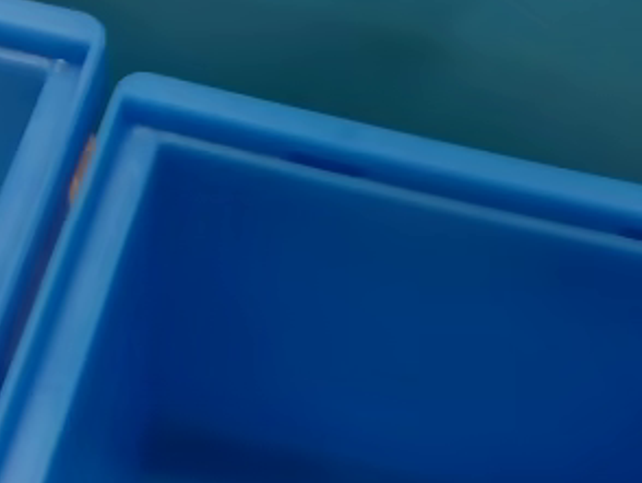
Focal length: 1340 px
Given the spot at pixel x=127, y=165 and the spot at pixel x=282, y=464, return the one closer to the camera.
spot at pixel x=127, y=165

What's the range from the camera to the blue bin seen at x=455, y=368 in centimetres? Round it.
31

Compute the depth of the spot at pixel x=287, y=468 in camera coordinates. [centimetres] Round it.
36

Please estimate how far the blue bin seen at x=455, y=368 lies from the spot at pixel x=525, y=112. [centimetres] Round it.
9

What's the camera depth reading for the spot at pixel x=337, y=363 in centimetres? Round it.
32

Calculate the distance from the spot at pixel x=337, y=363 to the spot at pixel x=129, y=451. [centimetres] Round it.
6

